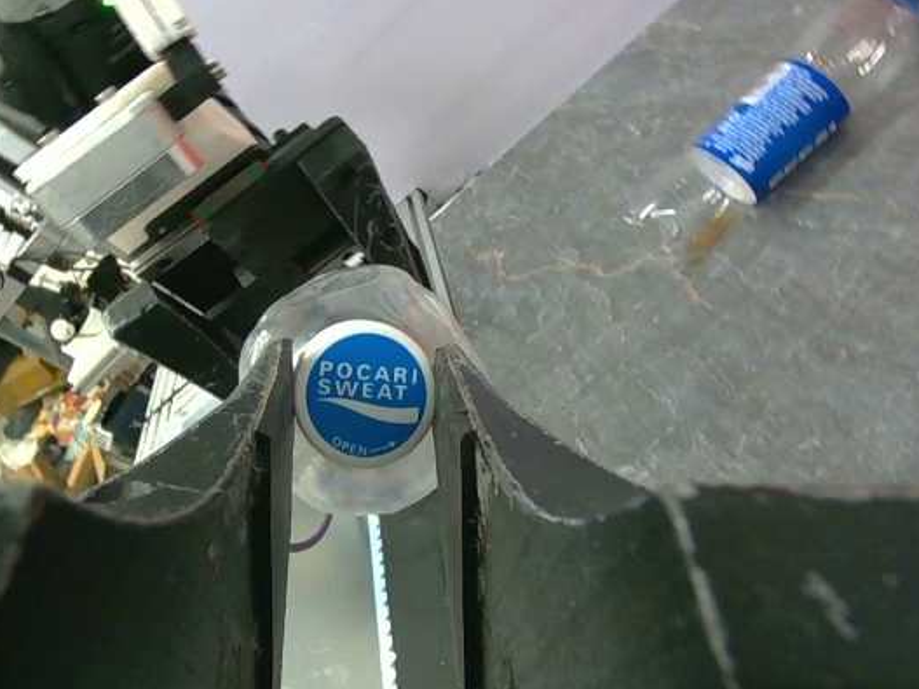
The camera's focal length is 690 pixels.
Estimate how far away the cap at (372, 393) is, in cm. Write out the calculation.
Physical size: about 2.4 cm
Endpoints: (295, 393), (433, 393)
Apparent size = 433 - 295 = 138 px
Distance = focal length * physical size / apparent size = 690 * 2.4 / 138 = 12.0 cm
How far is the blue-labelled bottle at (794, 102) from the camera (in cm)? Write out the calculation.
Physical size: about 5.3 cm
Endpoints: (768, 75), (827, 137)
Apparent size = sqrt((827 - 768)^2 + (137 - 75)^2) = 86 px
Distance = focal length * physical size / apparent size = 690 * 5.3 / 86 = 42.5 cm
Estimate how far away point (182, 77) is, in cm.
18.0
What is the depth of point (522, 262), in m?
0.613
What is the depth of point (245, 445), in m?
0.089
